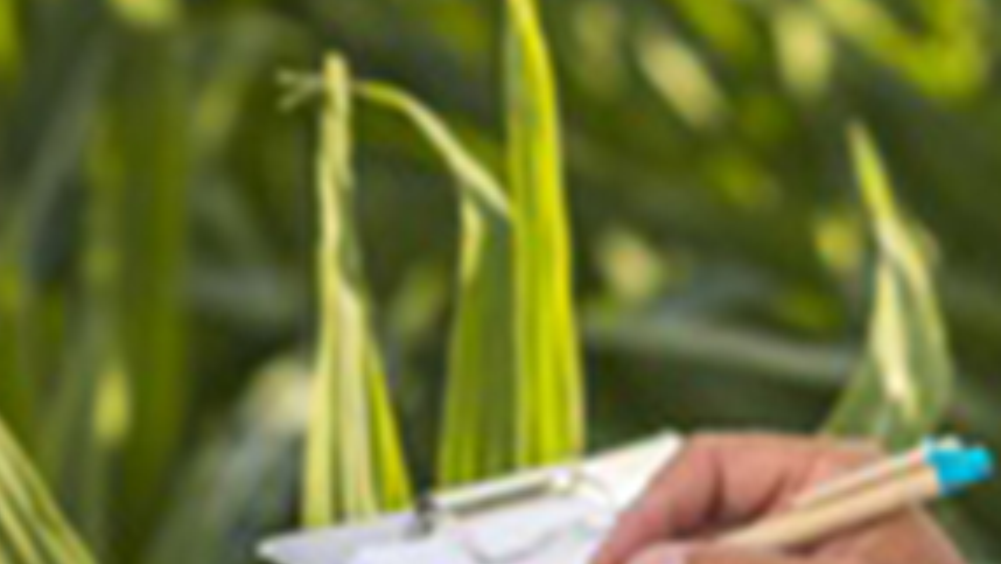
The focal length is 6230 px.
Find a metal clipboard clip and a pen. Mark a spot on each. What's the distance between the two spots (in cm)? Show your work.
Metal clipboard clip: pixel (530, 488), depth ≈ 180.2 cm
Pen: pixel (820, 516), depth ≈ 176.0 cm
Difference in the image plane ≈ 7.9 cm
Depth difference = 180.2 − 176.0 = 4.2 cm
Straight-line distance = √(difference in the image plane² + depth difference²) = √(7.9² + 4.2²) = 8.9 cm
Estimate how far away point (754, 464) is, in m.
1.779
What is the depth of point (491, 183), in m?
1.887
